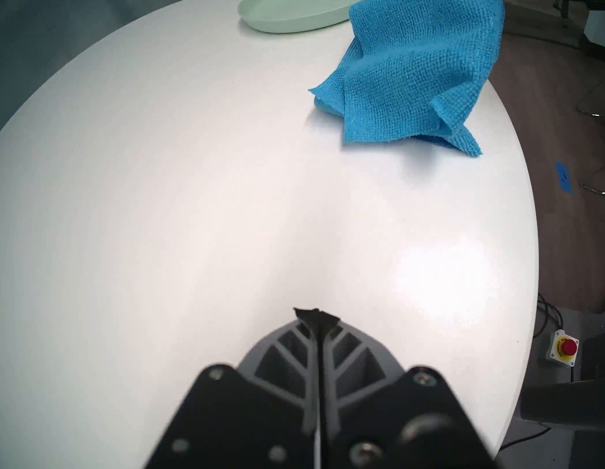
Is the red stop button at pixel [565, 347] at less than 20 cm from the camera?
No
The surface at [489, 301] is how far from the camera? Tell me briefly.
Roughly 12.9 cm from the viewpoint.
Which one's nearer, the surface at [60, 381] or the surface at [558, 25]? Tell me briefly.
Closer: the surface at [60, 381]
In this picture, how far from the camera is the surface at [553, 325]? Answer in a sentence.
It's 62.6 cm away.
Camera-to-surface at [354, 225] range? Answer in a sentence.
It's about 16.8 cm away.
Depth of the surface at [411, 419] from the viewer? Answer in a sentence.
I'd estimate 5.8 cm.
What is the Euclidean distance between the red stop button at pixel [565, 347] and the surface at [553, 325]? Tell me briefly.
9.5 cm
